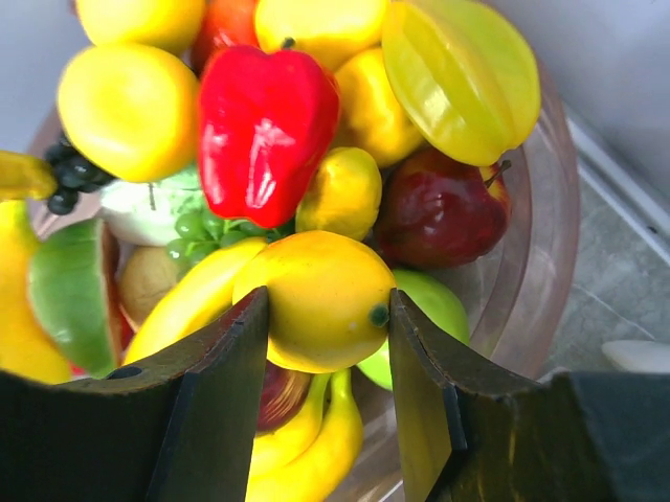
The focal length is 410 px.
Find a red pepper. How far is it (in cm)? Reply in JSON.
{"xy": [268, 105], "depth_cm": 19.1}
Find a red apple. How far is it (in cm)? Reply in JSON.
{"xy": [445, 209], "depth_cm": 22.6}
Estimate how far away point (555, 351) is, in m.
0.301
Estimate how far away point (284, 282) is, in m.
0.145
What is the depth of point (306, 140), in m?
0.198
